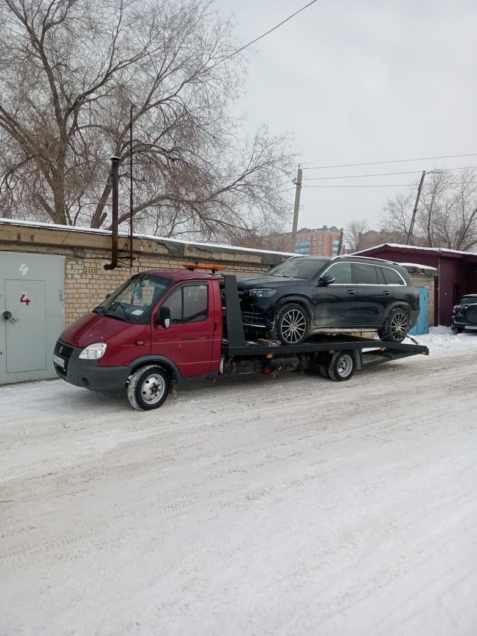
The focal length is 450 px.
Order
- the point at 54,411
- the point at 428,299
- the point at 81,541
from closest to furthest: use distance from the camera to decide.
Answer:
the point at 81,541 < the point at 54,411 < the point at 428,299

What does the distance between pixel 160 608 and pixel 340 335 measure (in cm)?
741

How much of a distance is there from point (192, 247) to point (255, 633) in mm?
9154

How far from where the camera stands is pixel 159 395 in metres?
6.88

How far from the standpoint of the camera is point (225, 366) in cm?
756

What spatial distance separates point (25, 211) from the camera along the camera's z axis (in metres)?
15.0

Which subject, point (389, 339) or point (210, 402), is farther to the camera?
point (389, 339)

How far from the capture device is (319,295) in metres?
8.27

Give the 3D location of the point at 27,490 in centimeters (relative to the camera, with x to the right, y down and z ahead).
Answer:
(-196, 161, 422)

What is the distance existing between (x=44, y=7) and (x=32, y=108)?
375 cm

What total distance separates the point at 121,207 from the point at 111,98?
12.2 feet

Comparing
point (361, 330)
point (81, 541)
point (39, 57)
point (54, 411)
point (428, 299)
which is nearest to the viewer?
point (81, 541)

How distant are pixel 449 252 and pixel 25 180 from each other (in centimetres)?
1722

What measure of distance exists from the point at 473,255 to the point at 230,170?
11.6 meters

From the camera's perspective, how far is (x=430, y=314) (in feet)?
62.4

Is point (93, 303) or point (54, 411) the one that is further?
point (93, 303)

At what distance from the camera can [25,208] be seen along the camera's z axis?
49.0 ft

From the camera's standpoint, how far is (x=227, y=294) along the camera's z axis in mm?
7500

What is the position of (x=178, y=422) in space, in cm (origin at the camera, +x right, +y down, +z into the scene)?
(-83, 143, 623)

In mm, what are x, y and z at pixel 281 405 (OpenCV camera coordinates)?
(666, 1374, 7117)

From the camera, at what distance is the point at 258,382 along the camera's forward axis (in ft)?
28.6

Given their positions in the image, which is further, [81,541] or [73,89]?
[73,89]

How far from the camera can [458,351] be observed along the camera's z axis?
12.9 m
